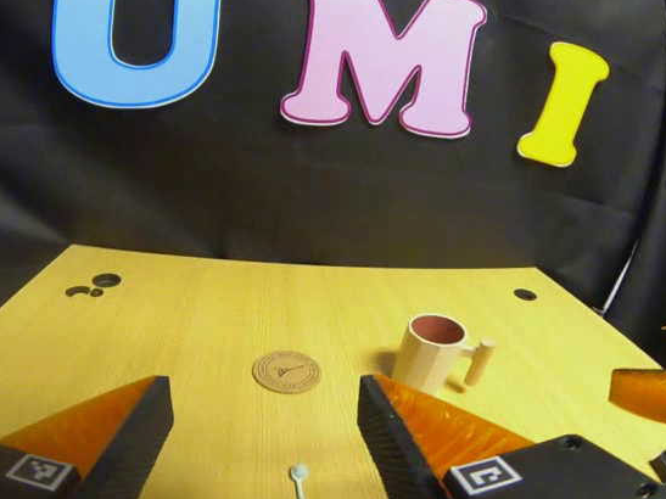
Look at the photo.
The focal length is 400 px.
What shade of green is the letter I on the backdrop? It's yellow, not green.
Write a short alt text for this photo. A gripper's orange and black fingers reach over a wooden table with a mug and a round coaster.
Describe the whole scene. A light wooden table stands in front of a black backdrop decorated with large colorful letters. A pale mug with a reddish interior and a round brown coaster sit on the table. Black and orange gripper fingers with square printed markers show at the bottom of the view.
Identify whichever of the spot at pixel (272, 352) and the spot at pixel (225, 198) lies farther from the camera. The spot at pixel (225, 198)
How far from the camera would you say the desk at (224, 309) is, in millimeters? ~610 mm
between the spot at pixel (548, 108) and the spot at pixel (515, 453) which is further from camera The spot at pixel (548, 108)
